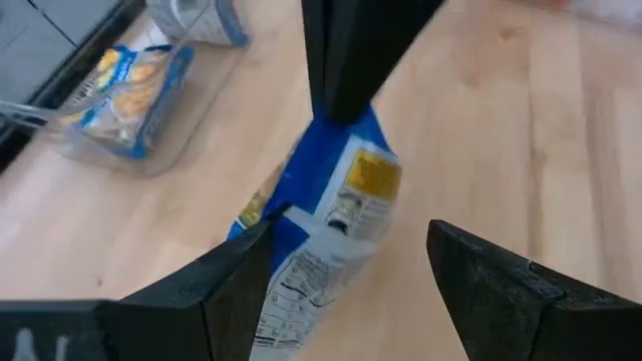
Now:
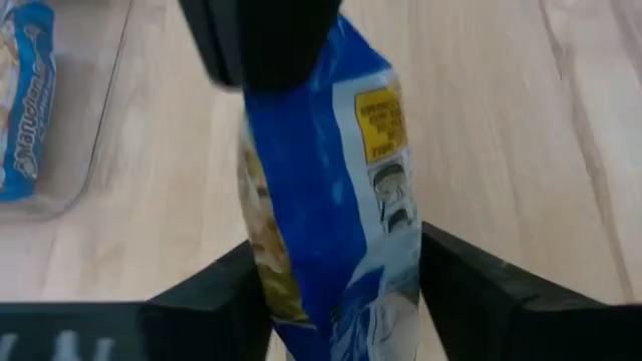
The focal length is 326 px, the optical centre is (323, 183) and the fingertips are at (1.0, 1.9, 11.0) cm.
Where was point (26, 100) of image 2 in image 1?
[161, 101]
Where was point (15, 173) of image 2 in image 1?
[140, 143]
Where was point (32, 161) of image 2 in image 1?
[150, 138]
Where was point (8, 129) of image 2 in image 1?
[145, 116]
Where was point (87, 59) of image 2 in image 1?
[202, 83]
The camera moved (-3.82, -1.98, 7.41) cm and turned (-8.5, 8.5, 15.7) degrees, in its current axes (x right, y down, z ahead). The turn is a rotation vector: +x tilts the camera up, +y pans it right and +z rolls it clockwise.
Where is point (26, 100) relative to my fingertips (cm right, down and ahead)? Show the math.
In image 1: (161, 101)
Lens distortion: small
With the camera's turn undone = (161, 101) rotated by (8.5, -8.5, -15.7) degrees = (61, 99)
Disparity in x = 61 - 26 = 35 px
Pixels from centre = 61 - 323 = -262 px
Depth = (focal length * move right - pixels from centre * move ahead) / disparity = (326 * (-3.82) - (-262) * 7.41) / 35 = (-1245.32 - (-1941.42)) / 35 = 696.1 / 35 = 19.9 cm
Right of the camera ≈ -18.4 cm
Down from the camera ≈ -5.2 cm
From the fingertips = (right, down, depth) - fingertips = (-18.4, -5.2, 19.9) - (1.0, 1.9, 11.0) = (-19.4, -7.1, 8.9) cm
Between the fingers? no
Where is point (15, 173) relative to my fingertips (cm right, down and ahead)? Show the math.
In image 1: (140, 143)
Lens distortion: small
With the camera's turn undone = (140, 143) rotated by (8.5, -8.5, -15.7) degrees = (54, 152)
Disparity in x = 54 - 15 = 39 px
Pixels from centre = 54 - 323 = -269 px
Depth = (focal length * move right - pixels from centre * move ahead) / disparity = (326 * (-3.82) - (-269) * 7.41) / 39 = (-1245.32 - (-1993.29)) / 39 = 747.97 / 39 = 19.2 cm
Right of the camera ≈ -18.4 cm
Down from the camera ≈ -0.6 cm
From the fingertips = (right, down, depth) - fingertips = (-18.4, -0.6, 19.2) - (1.0, 1.9, 11.0) = (-19.4, -2.5, 8.2) cm
Between the fingers? no
